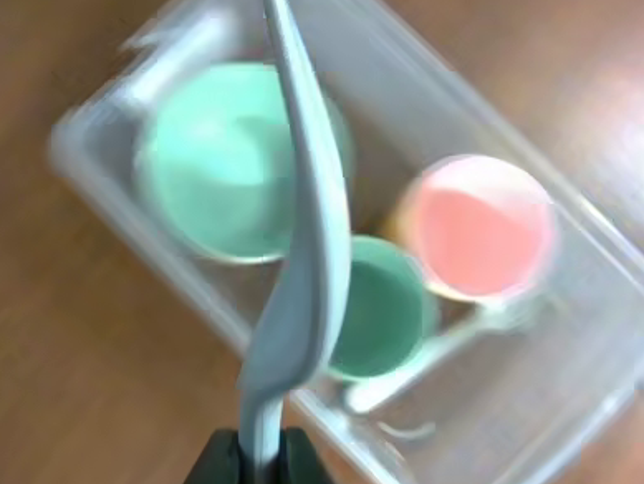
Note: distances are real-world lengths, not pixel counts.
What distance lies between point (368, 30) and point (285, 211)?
16.1cm

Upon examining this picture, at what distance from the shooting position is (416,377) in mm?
389

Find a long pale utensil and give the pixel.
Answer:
[302, 249]

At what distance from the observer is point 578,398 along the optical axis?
15.58 inches

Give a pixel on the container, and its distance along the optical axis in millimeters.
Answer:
(595, 398), 397 millimeters

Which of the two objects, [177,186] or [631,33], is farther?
[631,33]

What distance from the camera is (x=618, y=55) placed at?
0.430 metres

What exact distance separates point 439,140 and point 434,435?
21.4cm

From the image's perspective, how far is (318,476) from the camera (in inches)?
2.85

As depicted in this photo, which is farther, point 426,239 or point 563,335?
point 563,335

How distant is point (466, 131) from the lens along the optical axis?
415 mm

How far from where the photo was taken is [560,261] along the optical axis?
1.336 feet

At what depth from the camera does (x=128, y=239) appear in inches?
15.26

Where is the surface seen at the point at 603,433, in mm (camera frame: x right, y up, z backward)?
(198, -136, -394)

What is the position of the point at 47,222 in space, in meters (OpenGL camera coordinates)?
(-0.206, 0.015, -0.385)

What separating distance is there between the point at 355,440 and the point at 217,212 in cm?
18.8

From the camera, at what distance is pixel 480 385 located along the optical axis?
39.2 cm

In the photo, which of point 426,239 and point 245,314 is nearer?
point 426,239

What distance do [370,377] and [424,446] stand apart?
0.395 ft
